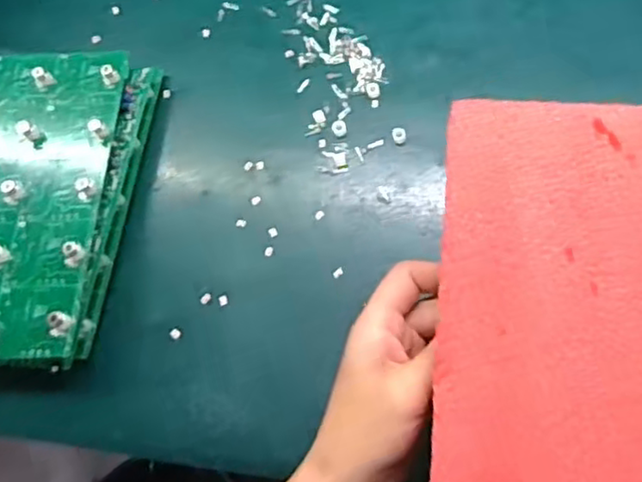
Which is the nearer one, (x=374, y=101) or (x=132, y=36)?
(x=374, y=101)

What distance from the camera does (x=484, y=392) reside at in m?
0.296

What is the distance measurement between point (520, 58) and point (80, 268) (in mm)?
352

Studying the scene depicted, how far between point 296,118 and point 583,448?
32.0 cm

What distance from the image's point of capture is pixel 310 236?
482 mm

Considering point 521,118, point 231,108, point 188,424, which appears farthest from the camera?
point 231,108

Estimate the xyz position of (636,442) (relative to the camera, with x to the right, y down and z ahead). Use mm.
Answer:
(144, 91, 287)

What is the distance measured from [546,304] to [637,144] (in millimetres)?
91

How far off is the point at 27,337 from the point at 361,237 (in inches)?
8.72

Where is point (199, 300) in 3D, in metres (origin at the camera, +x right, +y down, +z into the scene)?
(-0.079, 0.039, 0.481)

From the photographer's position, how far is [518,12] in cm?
49.9

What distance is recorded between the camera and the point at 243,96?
52.6 cm

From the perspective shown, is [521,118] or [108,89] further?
[108,89]

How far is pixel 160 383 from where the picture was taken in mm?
473

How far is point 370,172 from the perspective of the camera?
1.601 feet

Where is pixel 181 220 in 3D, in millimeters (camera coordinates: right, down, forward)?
(-97, -17, 502)

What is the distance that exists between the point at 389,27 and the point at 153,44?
19.6cm

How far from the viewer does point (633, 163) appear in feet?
0.975

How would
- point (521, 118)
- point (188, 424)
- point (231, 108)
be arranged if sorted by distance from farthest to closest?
point (231, 108)
point (188, 424)
point (521, 118)

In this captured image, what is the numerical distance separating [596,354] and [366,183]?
23.6 centimetres

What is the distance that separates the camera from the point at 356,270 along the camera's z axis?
1.546 ft

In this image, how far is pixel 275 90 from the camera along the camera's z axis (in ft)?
1.714

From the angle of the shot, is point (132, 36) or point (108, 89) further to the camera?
point (132, 36)
